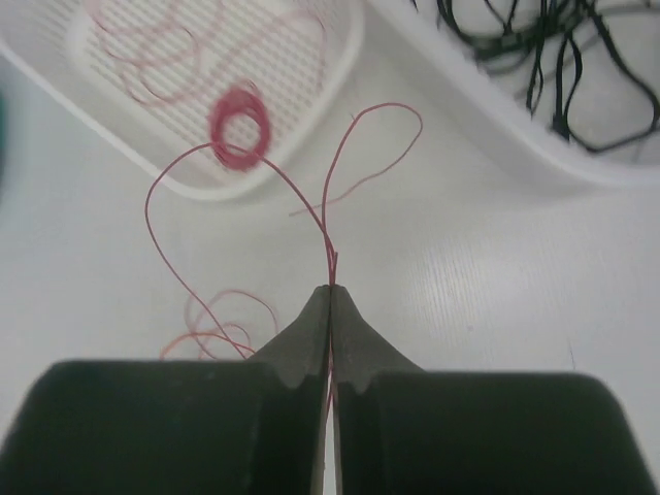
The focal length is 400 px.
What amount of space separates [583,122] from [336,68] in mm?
240

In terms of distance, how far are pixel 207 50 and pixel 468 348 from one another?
0.417 meters

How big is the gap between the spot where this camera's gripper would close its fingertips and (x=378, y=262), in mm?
259

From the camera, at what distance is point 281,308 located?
416mm

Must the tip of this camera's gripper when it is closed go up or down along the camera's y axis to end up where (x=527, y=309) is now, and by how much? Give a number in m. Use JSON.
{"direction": "down", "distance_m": 0.037}

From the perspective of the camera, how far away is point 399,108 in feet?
1.341

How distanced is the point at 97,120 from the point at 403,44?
0.282 metres

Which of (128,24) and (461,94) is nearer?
(461,94)

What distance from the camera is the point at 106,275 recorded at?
446mm

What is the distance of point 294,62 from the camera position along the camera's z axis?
42.4 centimetres

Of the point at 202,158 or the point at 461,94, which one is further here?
the point at 202,158

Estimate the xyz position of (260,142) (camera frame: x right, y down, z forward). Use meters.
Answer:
(-0.074, -0.115, 0.421)

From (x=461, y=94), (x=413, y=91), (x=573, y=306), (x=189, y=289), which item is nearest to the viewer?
(x=461, y=94)

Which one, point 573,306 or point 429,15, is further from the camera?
point 429,15

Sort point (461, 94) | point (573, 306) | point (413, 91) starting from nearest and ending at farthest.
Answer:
point (461, 94), point (573, 306), point (413, 91)

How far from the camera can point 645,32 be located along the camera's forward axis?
1.233 ft

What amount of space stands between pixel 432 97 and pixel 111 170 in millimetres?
357

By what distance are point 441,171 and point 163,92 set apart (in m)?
0.315

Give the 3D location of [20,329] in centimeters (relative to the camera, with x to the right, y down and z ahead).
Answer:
(-35.8, 8.8, 45.8)

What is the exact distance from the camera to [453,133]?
1.306ft

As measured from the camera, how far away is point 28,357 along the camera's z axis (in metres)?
0.454

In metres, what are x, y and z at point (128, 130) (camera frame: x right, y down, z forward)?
(-0.206, -0.124, 0.406)

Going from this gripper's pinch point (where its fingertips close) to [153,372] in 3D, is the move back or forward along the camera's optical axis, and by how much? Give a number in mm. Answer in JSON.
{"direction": "back", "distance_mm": 115}

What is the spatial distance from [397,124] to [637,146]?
22.3cm

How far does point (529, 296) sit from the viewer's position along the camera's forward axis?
380mm

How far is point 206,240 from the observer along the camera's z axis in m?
0.431

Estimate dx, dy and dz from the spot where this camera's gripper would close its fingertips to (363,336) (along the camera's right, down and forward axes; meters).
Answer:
(0.009, 0.002, -0.053)
